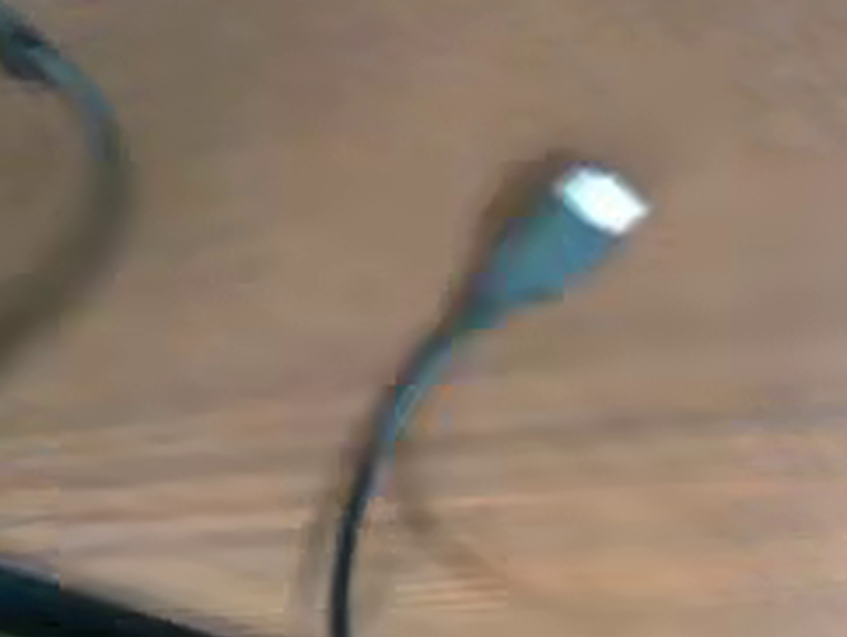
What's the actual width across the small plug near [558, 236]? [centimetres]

about 2.3 centimetres

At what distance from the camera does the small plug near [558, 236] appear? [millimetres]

about 295 millimetres

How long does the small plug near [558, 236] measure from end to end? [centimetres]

about 5.4 centimetres

